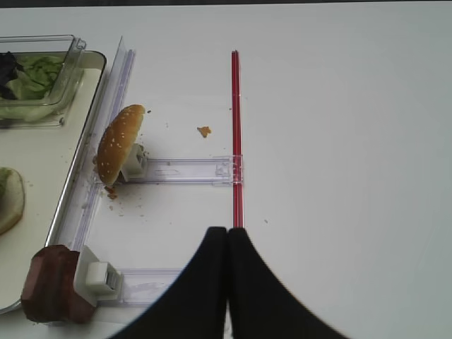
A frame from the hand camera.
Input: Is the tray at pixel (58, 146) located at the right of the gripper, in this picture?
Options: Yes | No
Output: No
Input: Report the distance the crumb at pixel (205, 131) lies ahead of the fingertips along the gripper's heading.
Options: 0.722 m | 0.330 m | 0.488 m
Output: 0.330 m
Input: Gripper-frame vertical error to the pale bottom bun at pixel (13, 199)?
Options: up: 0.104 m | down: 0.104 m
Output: down: 0.104 m
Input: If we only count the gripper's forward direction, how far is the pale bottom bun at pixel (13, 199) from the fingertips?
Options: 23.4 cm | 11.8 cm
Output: 23.4 cm
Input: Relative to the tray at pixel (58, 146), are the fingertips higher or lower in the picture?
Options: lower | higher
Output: lower
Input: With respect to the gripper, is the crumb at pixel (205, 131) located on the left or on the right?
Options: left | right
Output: left
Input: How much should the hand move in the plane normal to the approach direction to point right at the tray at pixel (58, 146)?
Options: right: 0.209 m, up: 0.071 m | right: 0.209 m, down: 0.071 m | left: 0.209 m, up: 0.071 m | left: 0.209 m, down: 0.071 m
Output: left: 0.209 m, down: 0.071 m
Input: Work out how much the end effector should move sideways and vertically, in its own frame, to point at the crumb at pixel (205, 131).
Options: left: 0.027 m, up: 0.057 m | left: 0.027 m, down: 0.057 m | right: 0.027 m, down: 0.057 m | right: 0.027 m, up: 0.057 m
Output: left: 0.027 m, down: 0.057 m
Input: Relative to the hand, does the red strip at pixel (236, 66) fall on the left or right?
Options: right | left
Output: right
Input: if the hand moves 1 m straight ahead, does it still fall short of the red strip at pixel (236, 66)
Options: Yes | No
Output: No
